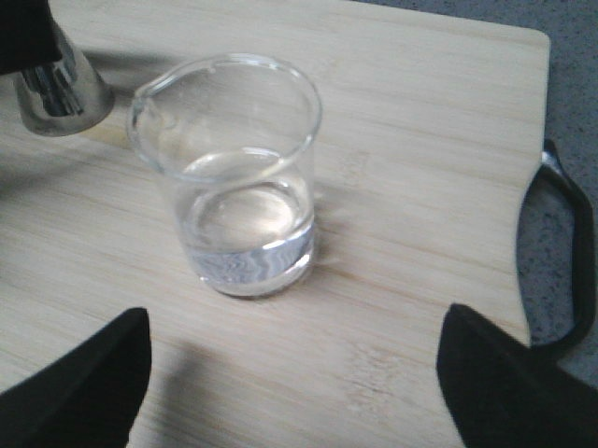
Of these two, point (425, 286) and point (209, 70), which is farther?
point (425, 286)

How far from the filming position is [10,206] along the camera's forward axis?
17.4cm

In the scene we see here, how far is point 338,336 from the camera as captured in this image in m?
0.137

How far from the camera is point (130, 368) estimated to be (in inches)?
3.56

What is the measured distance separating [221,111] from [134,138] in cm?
3.0

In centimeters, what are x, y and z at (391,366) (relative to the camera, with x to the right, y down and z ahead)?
(2.6, 4.3, 13.1)

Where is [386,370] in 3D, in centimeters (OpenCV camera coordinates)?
(2.4, 4.4, 13.0)

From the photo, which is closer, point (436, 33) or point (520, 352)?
point (520, 352)

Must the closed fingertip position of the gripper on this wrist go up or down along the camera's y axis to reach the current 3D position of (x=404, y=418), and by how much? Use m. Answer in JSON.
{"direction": "down", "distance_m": 0.022}

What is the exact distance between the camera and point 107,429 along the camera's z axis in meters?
0.081

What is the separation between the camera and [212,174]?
14.7cm

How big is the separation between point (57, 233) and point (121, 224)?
0.022 m

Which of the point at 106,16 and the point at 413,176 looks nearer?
the point at 413,176

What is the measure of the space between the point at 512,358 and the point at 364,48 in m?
0.185

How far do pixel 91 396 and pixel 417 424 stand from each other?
0.083 metres

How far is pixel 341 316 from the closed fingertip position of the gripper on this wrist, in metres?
0.026

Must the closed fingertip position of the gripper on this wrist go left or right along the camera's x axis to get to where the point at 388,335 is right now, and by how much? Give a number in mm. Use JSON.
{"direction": "right", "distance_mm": 25}

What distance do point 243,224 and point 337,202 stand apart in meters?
0.046

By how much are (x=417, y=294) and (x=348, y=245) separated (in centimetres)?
2.8

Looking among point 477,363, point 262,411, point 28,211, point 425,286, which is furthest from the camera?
point 28,211

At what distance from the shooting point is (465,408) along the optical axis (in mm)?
94

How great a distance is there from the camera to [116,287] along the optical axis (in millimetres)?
150

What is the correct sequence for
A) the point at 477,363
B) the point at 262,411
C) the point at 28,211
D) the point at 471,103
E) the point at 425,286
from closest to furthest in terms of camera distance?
the point at 477,363 < the point at 262,411 < the point at 425,286 < the point at 28,211 < the point at 471,103

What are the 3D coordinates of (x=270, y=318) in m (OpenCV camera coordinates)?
(-0.010, 0.032, 0.141)

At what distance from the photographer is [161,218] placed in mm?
168

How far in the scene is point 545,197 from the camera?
195mm

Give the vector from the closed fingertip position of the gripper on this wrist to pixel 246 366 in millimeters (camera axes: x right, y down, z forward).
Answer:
(-17, 12, 15)
